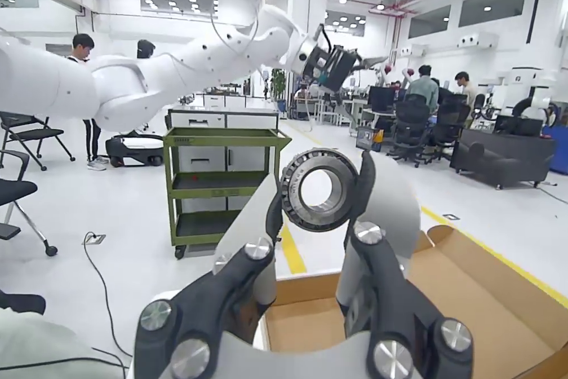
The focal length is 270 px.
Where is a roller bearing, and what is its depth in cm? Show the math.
Location: (319, 221)
Edge pixels: (307, 230), (325, 148)
Apparent size = √((325 - 307)² + (230 - 148)²) = 84 px
True size ≈ 4.0 cm
Depth = focal length × true size / apparent size = 270 × 4.0 / 84 = 12.9 cm
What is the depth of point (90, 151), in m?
3.24
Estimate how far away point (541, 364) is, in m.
0.29
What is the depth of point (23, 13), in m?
5.86
